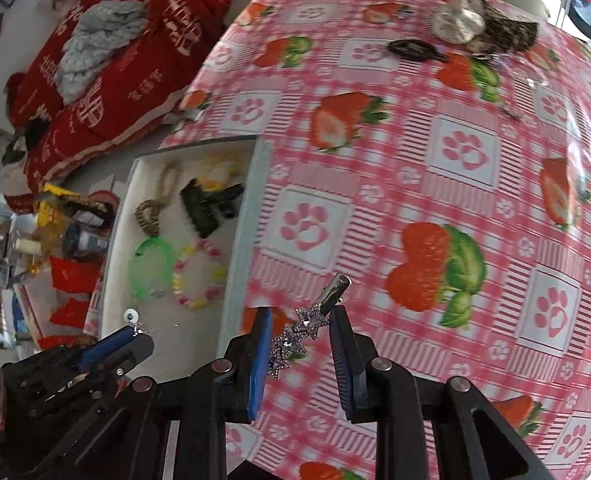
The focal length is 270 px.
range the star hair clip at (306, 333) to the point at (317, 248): 11.9 cm
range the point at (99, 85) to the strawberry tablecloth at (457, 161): 147.4 cm
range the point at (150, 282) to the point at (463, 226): 34.5 cm
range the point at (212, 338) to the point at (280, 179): 17.7 cm
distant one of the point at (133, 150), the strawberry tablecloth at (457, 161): The point at (133, 150)
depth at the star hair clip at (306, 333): 12.5 cm
